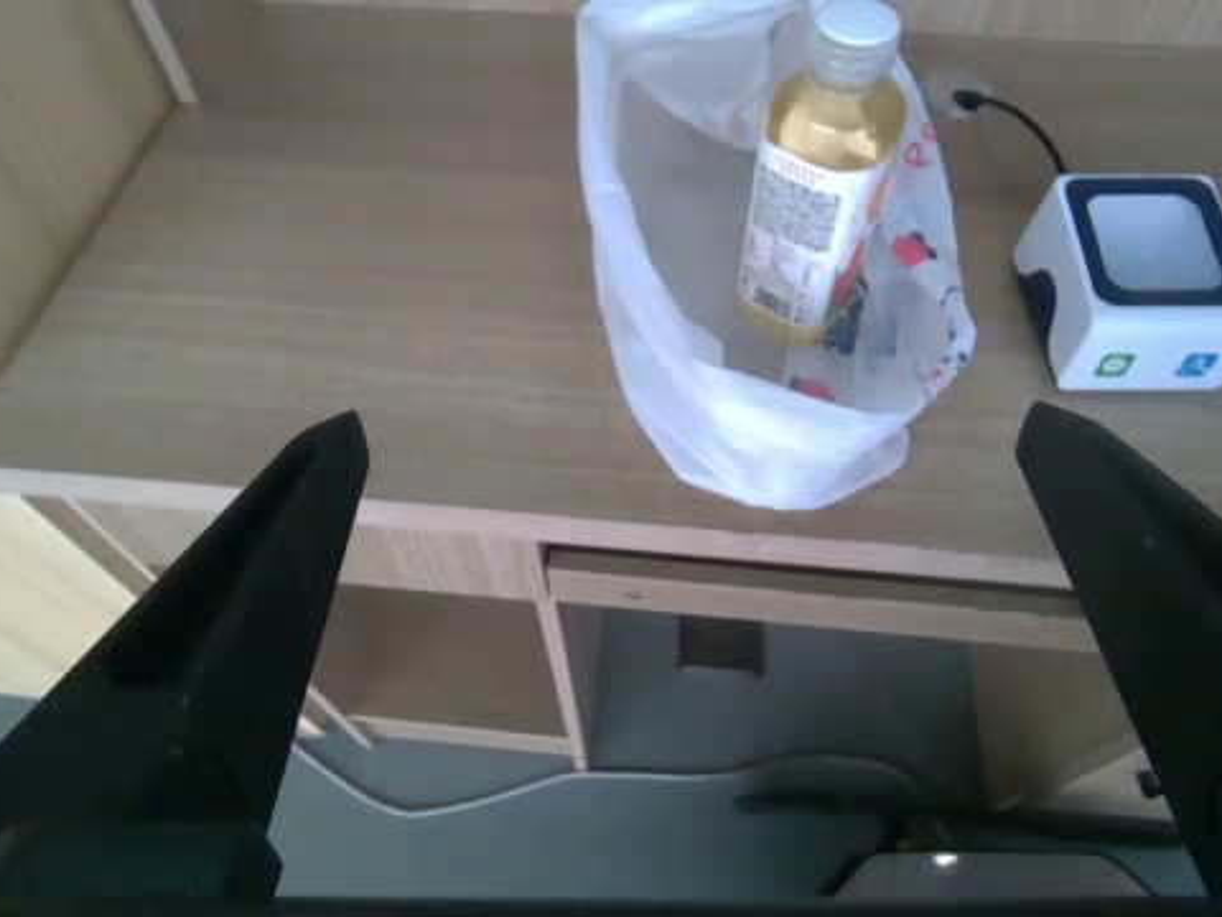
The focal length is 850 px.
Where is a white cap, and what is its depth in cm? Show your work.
Location: (851, 39)
Opposite edges: (810, 43), (897, 43)
Size in the image = 897 - 810 = 87 px
Physical size ≈ 3.7 cm
Distance from the camera = focal length × physical size / size in the image = 850 × 3.7 / 87 = 36.1 cm
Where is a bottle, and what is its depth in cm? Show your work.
Location: (833, 126)
Opposite edges: (760, 154), (884, 185)
Size in the image = √((884 - 760)² + (185 - 154)²) = 128 px
Physical size ≈ 6.2 cm
Distance from the camera = focal length × physical size / size in the image = 850 × 6.2 / 128 = 41.2 cm
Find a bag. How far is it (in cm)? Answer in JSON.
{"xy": [688, 62], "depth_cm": 54.2}
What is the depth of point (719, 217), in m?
0.560
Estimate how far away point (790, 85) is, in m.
0.399
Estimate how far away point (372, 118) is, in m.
0.626
